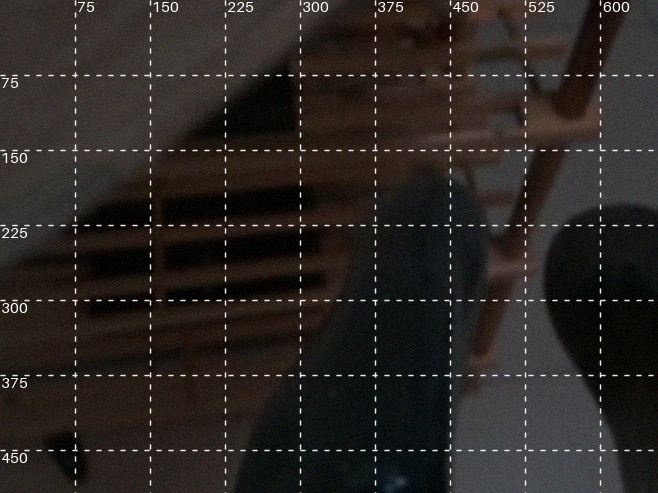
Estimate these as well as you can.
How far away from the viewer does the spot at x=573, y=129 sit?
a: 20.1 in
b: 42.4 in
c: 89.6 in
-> a
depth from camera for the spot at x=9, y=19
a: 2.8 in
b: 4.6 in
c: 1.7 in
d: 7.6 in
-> d
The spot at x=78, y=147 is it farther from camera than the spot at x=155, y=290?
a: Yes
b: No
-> b
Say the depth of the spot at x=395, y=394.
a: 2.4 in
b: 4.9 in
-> a
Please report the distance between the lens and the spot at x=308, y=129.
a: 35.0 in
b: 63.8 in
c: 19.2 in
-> c
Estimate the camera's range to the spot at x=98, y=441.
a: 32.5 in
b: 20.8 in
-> a
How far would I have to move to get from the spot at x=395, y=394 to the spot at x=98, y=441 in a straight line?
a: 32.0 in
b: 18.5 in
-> a
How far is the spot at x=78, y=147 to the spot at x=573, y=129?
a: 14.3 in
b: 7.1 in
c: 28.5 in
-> a
